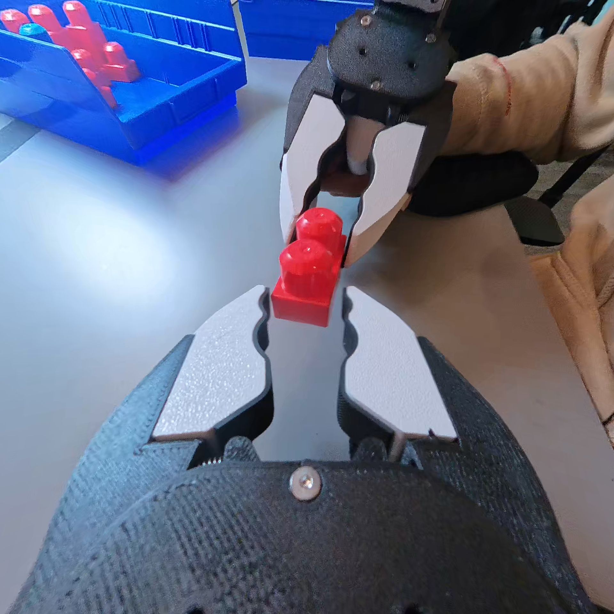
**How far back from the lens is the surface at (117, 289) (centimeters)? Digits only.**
20.9

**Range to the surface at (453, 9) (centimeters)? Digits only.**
67.5

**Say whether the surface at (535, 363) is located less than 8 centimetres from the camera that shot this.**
no

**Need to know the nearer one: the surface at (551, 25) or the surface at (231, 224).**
surface at (231, 224)

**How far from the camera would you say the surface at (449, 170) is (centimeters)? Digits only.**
27.8

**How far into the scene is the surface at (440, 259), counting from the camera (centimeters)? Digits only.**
23.8

